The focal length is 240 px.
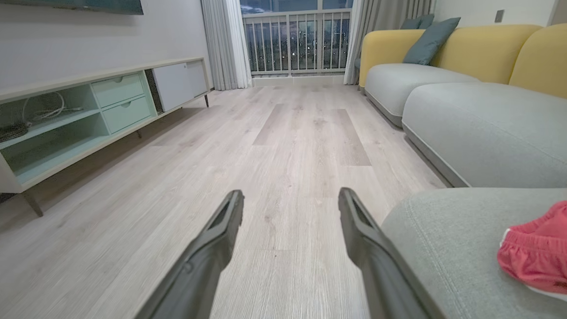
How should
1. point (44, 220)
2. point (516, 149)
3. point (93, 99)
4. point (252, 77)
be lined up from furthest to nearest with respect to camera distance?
point (252, 77) → point (93, 99) → point (44, 220) → point (516, 149)

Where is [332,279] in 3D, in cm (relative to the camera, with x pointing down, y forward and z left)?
(35.5, 71.1, -14.5)

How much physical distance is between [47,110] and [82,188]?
0.467 metres

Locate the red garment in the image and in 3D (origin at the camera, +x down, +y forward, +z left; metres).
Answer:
(550, 248), at (0.090, 0.227, -0.270)

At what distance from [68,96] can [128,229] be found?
915 millimetres

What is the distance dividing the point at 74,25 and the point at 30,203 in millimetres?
1155

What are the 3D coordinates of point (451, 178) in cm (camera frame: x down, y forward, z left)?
(8.3, 101.1, -72.0)

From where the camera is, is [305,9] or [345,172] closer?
[345,172]

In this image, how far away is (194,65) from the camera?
2.405 m

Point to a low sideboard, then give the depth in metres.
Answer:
[76,114], 1.267 metres

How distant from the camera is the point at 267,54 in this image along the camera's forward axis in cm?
389.9

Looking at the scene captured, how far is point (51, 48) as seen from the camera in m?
1.368

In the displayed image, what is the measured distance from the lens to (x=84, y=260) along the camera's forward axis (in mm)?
841

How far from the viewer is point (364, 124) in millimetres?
1959

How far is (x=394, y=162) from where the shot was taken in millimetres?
1324

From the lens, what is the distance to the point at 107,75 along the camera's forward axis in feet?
4.459

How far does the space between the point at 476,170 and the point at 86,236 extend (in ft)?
4.918

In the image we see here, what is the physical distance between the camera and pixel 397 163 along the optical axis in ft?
4.336

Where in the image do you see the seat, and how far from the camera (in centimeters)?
(443,244), 34.3 centimeters

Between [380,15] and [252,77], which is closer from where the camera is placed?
[380,15]
